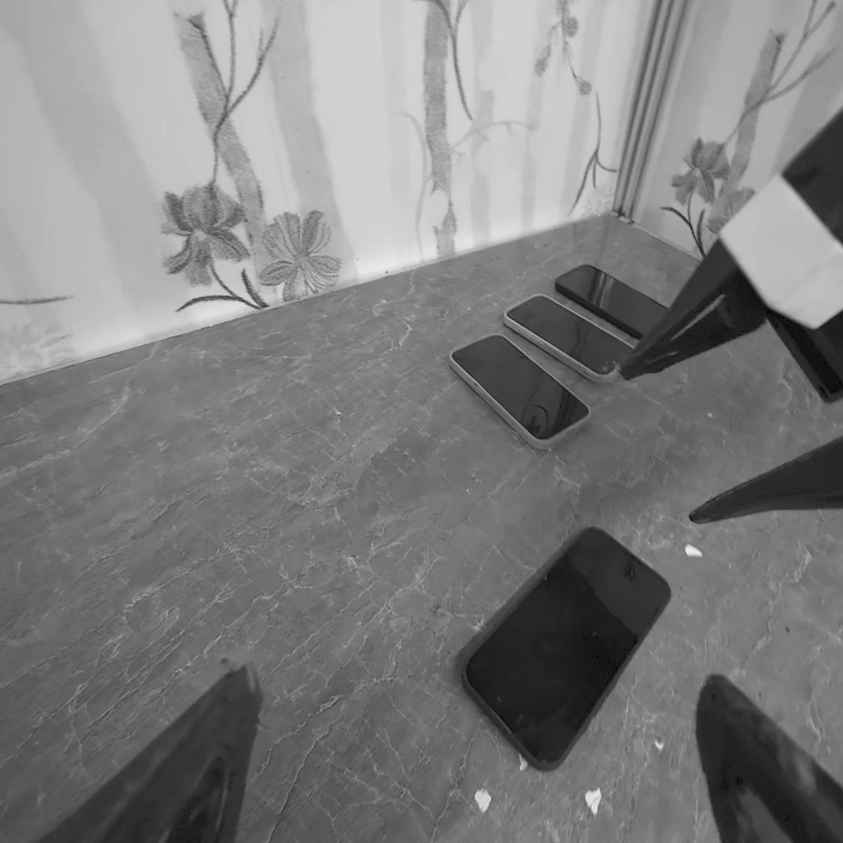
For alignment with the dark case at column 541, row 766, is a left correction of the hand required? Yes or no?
No.

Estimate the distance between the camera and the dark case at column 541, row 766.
10 inches.

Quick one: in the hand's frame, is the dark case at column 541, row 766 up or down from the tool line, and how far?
Down by 7 inches.

